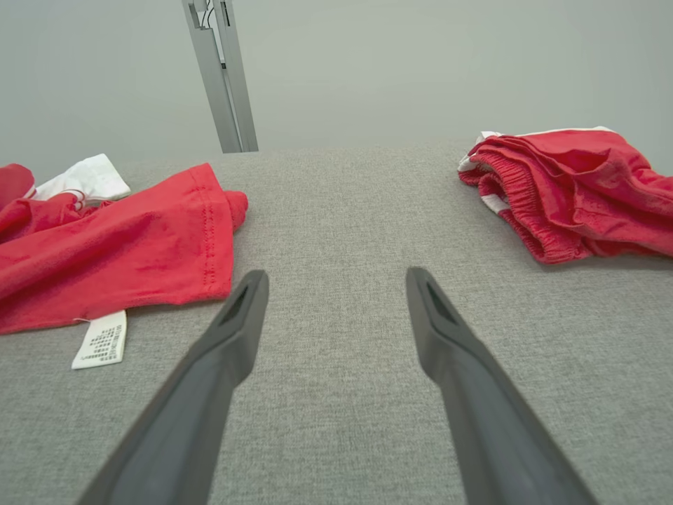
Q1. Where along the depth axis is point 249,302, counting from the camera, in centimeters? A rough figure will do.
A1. About 9 cm

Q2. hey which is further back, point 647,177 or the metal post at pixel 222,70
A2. The metal post at pixel 222,70

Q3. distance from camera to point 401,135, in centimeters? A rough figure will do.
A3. About 69 cm

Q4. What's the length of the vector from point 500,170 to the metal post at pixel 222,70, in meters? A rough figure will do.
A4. About 0.56 m

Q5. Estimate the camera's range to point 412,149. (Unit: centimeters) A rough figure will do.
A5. About 38 cm

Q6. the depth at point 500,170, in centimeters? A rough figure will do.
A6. About 24 cm

